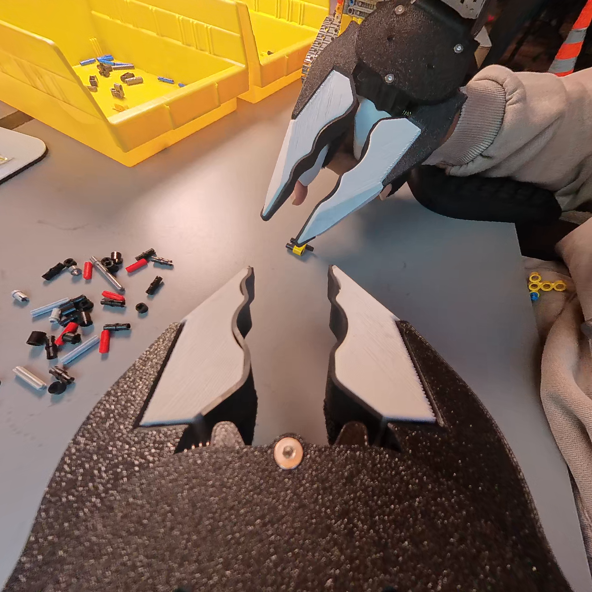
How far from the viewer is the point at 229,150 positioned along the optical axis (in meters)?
0.31

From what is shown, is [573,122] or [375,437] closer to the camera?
[375,437]

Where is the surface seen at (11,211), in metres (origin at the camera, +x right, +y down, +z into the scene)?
(-0.259, -0.076, 0.226)

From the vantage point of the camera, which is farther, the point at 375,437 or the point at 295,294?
the point at 295,294

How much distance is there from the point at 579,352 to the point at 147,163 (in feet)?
1.38

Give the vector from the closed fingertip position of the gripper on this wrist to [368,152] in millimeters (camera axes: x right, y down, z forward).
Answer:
(46, -76, 4)

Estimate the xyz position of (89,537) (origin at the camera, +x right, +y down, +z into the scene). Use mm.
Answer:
(-34, 40, 41)

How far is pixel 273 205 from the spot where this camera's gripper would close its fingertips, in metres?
0.05

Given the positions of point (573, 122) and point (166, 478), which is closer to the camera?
point (166, 478)

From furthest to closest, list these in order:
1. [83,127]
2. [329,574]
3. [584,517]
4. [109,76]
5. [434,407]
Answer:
1. [109,76]
2. [83,127]
3. [584,517]
4. [434,407]
5. [329,574]

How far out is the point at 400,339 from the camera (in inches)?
3.43

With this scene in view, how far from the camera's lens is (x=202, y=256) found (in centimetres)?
21.9

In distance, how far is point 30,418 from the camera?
14.6cm

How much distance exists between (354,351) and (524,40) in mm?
4929

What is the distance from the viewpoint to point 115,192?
0.826 feet

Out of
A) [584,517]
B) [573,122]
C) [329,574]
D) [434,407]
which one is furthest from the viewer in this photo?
[573,122]

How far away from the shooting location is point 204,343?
0.09 metres

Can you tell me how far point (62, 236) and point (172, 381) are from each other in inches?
9.27

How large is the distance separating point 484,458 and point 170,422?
0.07 metres

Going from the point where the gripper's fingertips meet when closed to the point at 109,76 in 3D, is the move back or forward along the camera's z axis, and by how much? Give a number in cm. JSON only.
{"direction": "forward", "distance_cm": 22.0}

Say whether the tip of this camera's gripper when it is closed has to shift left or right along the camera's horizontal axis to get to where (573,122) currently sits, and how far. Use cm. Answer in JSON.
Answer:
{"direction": "right", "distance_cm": 25.2}

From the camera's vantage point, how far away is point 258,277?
21.3 centimetres

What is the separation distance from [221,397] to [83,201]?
0.28 m

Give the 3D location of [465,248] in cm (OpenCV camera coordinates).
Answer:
(17.1, -4.7, 25.1)

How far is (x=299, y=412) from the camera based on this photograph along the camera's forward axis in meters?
0.16

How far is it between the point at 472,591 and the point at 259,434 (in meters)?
0.13

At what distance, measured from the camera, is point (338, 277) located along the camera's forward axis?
4.85 inches
